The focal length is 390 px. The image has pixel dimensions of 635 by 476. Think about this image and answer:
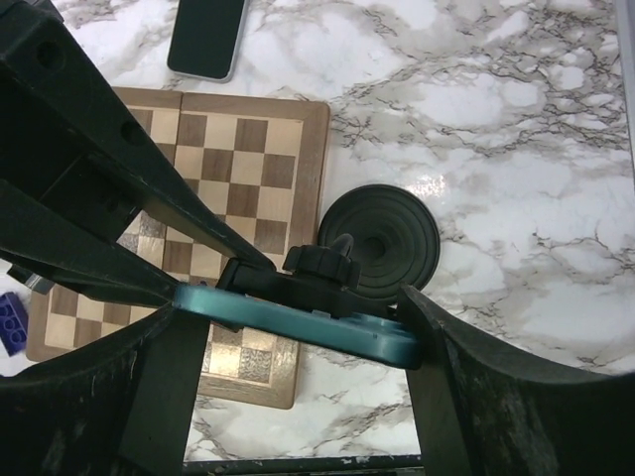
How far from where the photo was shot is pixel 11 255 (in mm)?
146

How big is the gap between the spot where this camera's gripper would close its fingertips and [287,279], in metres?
0.01

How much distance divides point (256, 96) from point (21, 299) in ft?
1.13

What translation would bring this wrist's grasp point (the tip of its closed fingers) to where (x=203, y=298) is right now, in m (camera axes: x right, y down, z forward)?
(-0.027, -0.003, -0.039)

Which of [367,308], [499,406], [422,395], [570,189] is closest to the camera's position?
[499,406]

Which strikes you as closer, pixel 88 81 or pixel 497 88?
pixel 88 81

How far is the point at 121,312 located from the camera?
1.268 feet

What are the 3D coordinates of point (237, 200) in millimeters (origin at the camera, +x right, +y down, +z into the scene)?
(-78, -37, 369)

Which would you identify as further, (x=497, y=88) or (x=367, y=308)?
(x=497, y=88)

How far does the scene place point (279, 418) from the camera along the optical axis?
0.39 meters

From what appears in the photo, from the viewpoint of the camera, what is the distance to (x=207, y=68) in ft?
1.27

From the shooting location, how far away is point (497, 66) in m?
0.36

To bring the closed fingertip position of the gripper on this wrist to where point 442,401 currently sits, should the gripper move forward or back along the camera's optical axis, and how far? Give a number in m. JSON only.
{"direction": "back", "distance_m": 0.059}

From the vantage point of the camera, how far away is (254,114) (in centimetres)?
36.6

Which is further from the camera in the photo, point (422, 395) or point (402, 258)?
point (402, 258)

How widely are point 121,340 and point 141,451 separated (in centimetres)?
2.7

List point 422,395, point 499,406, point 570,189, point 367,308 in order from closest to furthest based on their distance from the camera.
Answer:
point 499,406, point 422,395, point 367,308, point 570,189

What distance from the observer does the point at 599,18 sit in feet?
1.14

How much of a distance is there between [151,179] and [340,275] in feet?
0.28

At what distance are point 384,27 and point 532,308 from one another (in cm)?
30.1

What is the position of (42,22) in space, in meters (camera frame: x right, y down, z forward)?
(-0.082, -0.064, 0.113)

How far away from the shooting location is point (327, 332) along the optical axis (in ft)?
0.32

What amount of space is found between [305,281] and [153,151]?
7.7 centimetres

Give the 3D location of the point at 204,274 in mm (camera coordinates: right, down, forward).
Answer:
(-110, 33, 373)

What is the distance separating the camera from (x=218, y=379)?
37.5 cm

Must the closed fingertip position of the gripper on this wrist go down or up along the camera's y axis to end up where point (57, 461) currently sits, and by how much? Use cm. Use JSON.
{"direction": "down", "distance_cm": 1.8}

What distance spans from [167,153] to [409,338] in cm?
33.8
